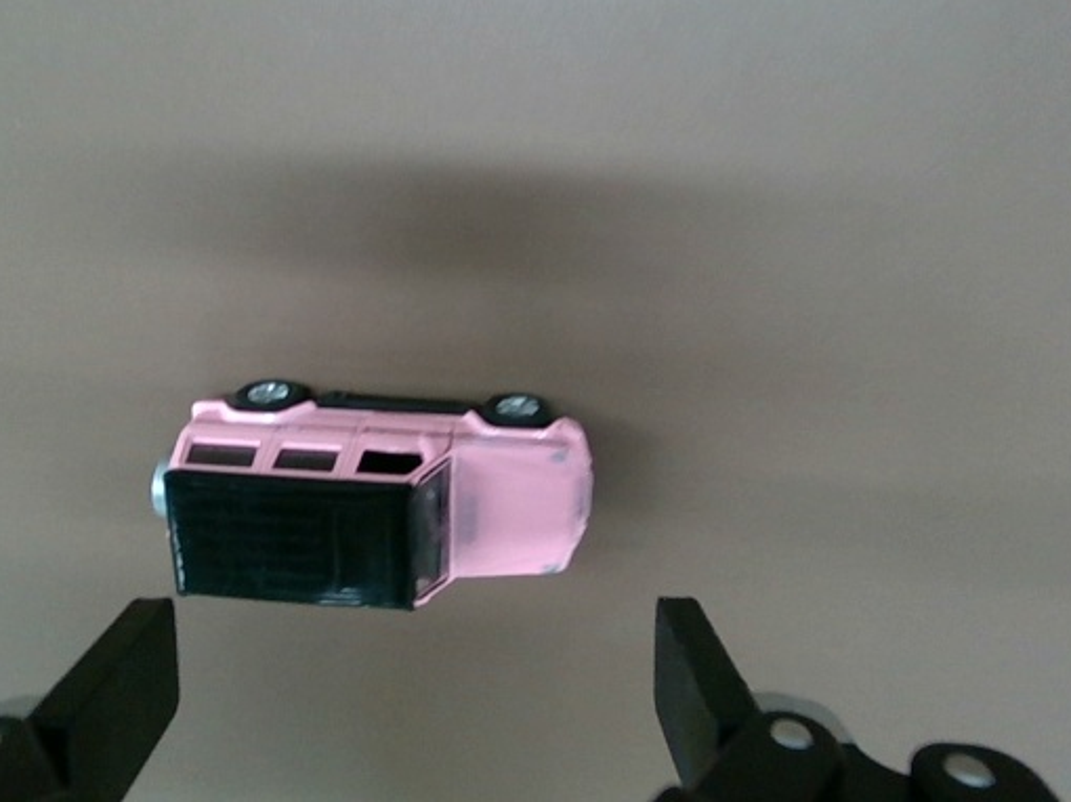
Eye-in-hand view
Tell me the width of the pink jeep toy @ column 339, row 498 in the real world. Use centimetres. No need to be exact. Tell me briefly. Approximately 6 cm.
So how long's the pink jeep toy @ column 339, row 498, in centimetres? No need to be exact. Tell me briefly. Around 13 cm, longest side.
